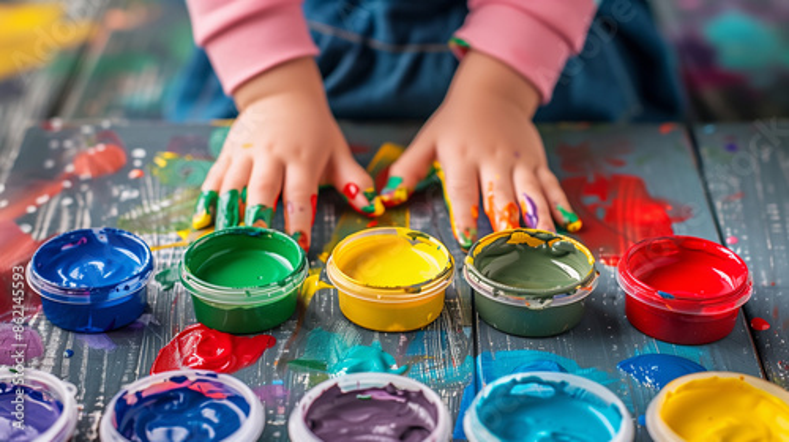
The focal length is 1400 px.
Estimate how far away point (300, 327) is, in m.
0.598
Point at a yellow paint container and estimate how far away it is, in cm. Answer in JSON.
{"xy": [390, 278], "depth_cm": 60.5}
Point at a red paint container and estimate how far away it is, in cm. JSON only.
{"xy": [684, 289], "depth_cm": 59.8}
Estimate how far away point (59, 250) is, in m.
0.612
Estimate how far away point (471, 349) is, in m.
0.586
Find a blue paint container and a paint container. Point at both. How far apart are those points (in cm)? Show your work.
Blue paint container: pixel (92, 278), depth ≈ 60.0 cm
Paint container: pixel (530, 281), depth ≈ 60.3 cm
Difference in the image plane ≈ 18.8 cm
Depth difference = 60.3 − 60.0 = 0.3 cm
Total distance = √(difference in the image plane² + depth difference²) = √(18.8² + 0.3²) = 18.8 cm
